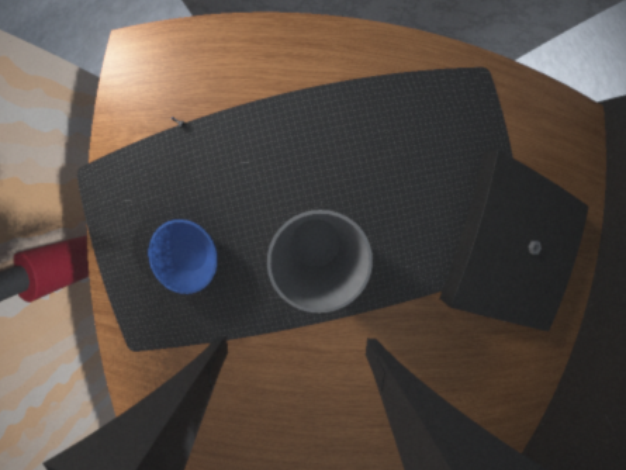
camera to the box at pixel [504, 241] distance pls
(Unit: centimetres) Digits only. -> 33.0
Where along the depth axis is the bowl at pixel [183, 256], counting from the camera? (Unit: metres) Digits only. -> 0.353
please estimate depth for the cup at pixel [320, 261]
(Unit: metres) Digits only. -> 0.358
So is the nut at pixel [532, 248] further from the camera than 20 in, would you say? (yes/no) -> No
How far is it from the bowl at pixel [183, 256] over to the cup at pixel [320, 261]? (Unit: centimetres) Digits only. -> 17.1
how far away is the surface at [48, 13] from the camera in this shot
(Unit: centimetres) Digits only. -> 103.0
